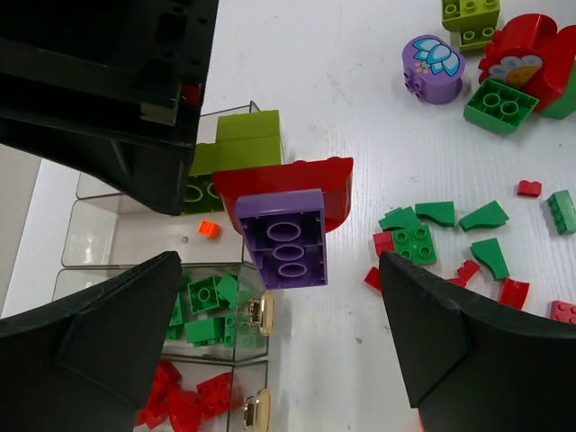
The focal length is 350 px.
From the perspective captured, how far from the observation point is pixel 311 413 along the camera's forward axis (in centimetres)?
30.6

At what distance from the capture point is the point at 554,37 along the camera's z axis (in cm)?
27.3

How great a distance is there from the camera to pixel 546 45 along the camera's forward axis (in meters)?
0.272

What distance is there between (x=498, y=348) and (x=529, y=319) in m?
0.020

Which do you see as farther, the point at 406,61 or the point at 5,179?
the point at 5,179

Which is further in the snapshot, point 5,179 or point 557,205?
point 5,179

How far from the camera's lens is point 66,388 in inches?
2.97

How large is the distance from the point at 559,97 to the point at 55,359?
35.9 cm

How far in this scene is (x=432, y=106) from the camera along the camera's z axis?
0.342 meters

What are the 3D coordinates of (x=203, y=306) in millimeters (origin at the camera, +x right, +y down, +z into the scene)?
(-87, 86, 353)

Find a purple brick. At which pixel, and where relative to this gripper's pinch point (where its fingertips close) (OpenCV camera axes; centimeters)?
(283, 236), offset (0.3, -1.0, -0.4)

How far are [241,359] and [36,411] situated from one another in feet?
0.749

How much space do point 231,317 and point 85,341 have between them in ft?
0.832

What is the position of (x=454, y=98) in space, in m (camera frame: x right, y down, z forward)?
(0.158, -0.118, 0.336)

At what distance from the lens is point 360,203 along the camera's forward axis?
0.342m

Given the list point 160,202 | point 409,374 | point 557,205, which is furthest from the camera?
point 557,205

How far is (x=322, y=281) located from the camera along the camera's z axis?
0.180 m

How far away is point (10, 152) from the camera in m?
0.498
